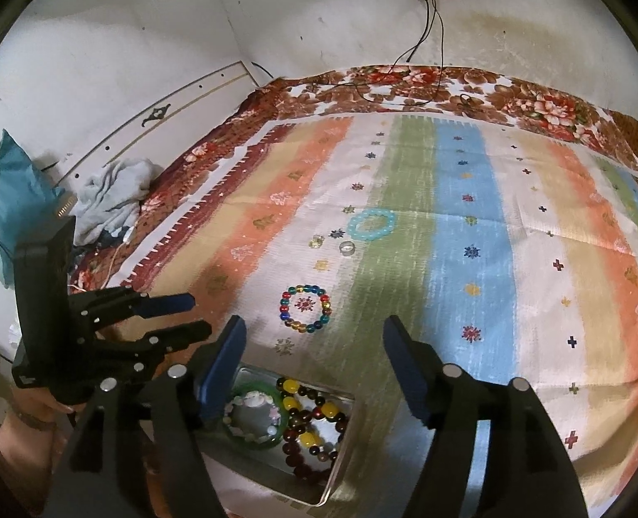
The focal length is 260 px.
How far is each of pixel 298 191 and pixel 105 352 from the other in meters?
0.40

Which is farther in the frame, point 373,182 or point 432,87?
point 432,87

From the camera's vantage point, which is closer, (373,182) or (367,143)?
(373,182)

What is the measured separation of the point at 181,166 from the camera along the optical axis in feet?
2.29

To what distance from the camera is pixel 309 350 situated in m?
0.26

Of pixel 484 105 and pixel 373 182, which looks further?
pixel 484 105

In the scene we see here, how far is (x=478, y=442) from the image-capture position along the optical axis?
0.15 meters

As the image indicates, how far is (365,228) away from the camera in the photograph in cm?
36.1

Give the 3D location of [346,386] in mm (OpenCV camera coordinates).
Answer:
(26, 123, 225)

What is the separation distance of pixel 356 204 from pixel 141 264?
1.366ft

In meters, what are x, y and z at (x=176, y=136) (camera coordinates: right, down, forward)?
(-0.553, -0.480, 0.799)

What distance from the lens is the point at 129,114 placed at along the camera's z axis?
24.74 inches

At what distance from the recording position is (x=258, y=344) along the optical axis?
274 mm

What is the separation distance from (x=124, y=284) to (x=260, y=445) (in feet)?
1.24

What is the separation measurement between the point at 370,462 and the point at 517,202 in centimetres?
42.2

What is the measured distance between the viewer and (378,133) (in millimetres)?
555

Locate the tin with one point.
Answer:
(341, 460)

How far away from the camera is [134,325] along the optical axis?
316 millimetres
